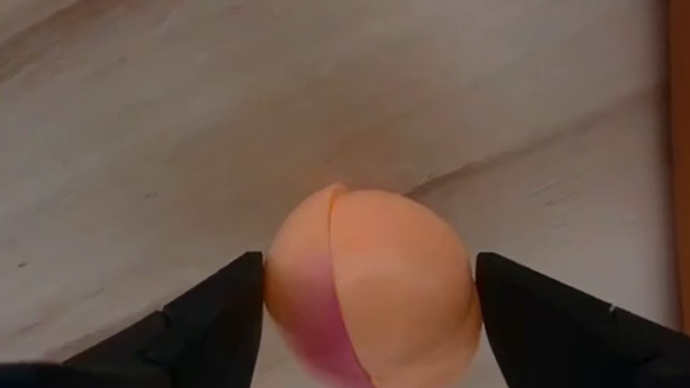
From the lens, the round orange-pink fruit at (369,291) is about 90 millimetres away.
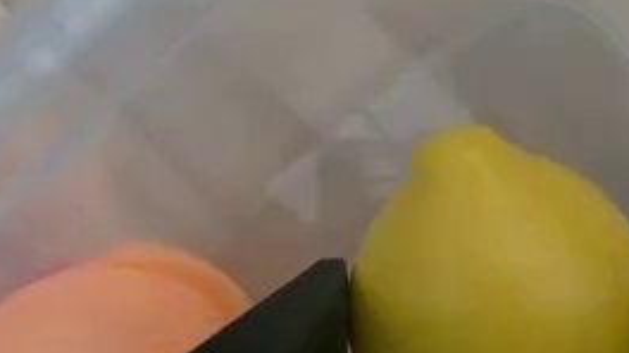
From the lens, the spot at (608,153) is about 135 millimetres away.
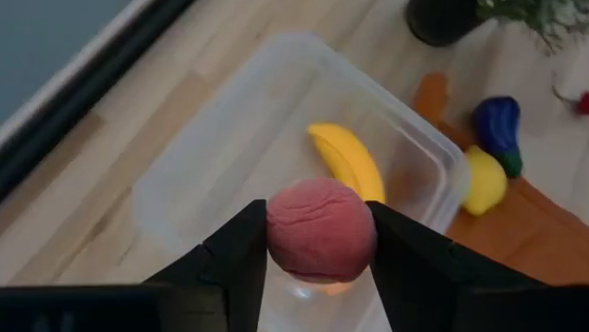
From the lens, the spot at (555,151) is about 335 millimetres away.
